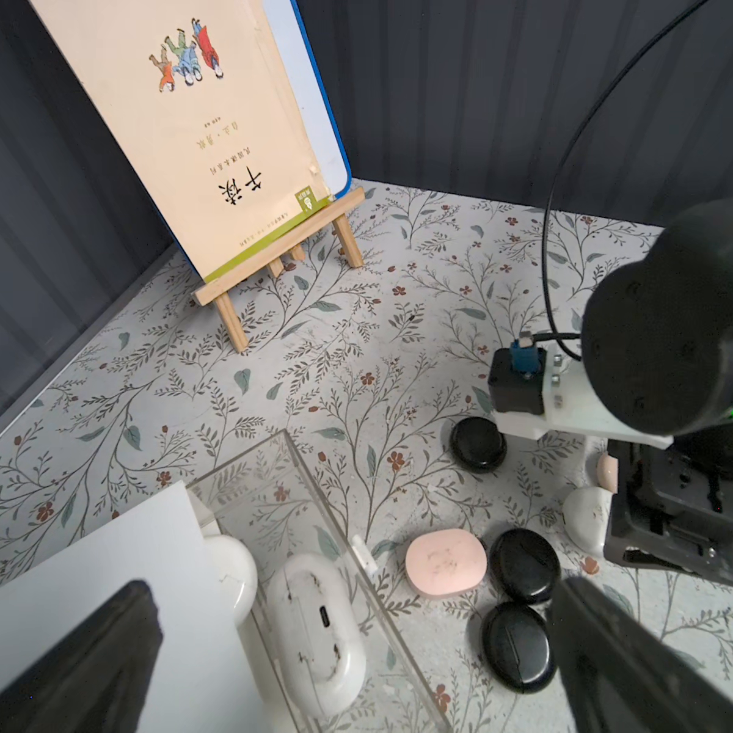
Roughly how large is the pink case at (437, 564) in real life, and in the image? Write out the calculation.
Real span ≈ 5.8 cm
Endpoints: (406, 573), (485, 552)
Apparent span = sqrt((485 - 406)^2 + (573 - 552)^2) = 82 px
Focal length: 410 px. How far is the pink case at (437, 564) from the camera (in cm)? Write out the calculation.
Depth = focal length * real span / apparent span = 410 * 5.8 / 82 = 29.0 cm
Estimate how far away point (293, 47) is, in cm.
39.7
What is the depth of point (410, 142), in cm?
63.4
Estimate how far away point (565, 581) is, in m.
0.092
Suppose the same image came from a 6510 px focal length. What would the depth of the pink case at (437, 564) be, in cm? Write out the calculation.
Depth = focal length * real span / apparent span = 6510 * 5.8 / 82 = 460.5 cm
